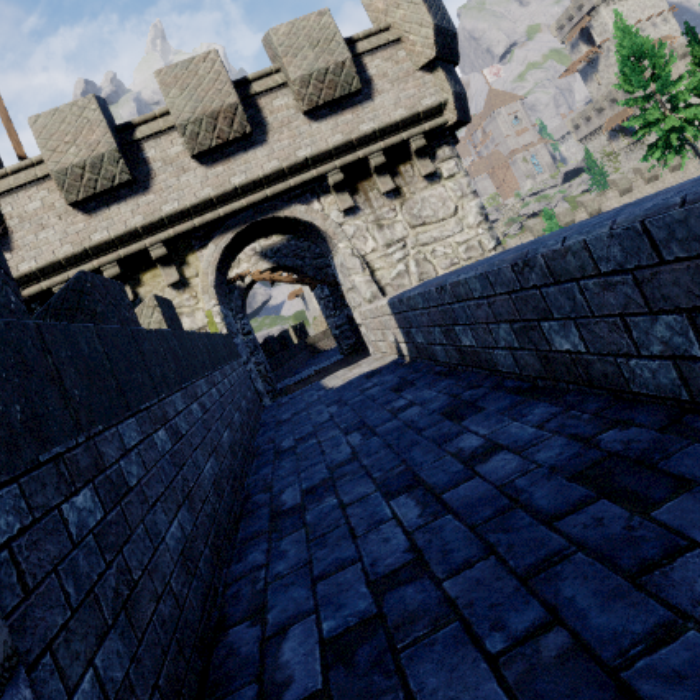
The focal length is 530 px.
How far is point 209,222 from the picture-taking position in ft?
34.5

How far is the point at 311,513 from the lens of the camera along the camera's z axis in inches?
149

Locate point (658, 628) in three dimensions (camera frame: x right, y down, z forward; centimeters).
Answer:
(87, 77, 165)

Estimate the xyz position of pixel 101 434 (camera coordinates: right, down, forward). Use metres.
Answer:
(-1.14, 0.37, 2.43)

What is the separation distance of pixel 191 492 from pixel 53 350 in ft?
5.07

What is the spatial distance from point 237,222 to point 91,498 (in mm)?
9460

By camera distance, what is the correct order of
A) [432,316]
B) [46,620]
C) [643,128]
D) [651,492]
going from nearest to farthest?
[46,620] → [651,492] → [432,316] → [643,128]

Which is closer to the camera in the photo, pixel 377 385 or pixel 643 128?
pixel 377 385

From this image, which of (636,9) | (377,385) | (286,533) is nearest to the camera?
(286,533)

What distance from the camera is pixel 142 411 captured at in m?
3.14

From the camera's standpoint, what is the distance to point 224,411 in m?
6.05

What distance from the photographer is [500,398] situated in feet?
14.4

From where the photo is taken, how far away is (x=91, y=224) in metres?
10.1

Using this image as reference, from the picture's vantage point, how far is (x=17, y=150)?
10.7 metres

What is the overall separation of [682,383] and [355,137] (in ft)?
30.7

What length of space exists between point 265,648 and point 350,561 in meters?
0.60

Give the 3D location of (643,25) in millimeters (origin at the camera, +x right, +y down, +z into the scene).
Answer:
(41939, -46640, 71325)

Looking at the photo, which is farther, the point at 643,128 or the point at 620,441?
the point at 643,128

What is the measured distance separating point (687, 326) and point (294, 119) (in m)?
9.76

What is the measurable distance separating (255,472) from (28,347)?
12.8 feet

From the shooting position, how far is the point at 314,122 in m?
10.6

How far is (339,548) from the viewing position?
307cm
